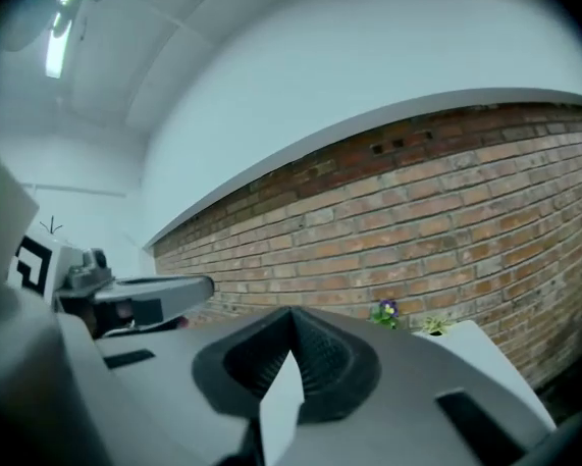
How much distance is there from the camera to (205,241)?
2.902 ft

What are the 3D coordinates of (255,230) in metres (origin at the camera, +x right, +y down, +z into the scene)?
(-0.162, -0.009, 0.688)

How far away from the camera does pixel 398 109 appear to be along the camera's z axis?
31.4cm

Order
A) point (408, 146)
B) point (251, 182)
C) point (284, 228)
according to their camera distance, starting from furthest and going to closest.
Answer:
point (251, 182), point (284, 228), point (408, 146)

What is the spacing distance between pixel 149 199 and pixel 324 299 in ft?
5.55

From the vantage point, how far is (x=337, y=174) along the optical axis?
508 mm

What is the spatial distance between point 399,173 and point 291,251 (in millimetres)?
469

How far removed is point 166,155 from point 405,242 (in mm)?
1582

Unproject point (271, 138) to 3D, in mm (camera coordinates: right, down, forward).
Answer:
(-68, -334, 485)

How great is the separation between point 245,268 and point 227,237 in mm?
199

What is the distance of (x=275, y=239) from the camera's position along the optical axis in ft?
2.08

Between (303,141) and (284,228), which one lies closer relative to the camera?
(303,141)

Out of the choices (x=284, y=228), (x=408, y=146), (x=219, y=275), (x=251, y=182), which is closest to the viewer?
(x=408, y=146)

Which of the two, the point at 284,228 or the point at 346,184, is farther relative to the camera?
the point at 284,228

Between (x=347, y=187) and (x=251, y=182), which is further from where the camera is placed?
(x=251, y=182)

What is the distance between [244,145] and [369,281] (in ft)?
2.24

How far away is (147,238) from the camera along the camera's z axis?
1172 millimetres

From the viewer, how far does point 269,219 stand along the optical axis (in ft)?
2.14

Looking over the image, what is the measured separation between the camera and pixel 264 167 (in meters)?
0.55

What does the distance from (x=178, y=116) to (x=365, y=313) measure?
5.583 ft

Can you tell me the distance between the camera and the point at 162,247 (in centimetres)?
130.1

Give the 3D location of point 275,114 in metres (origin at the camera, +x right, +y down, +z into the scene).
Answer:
(-0.056, -0.435, 0.477)

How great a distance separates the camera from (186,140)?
30.61 inches
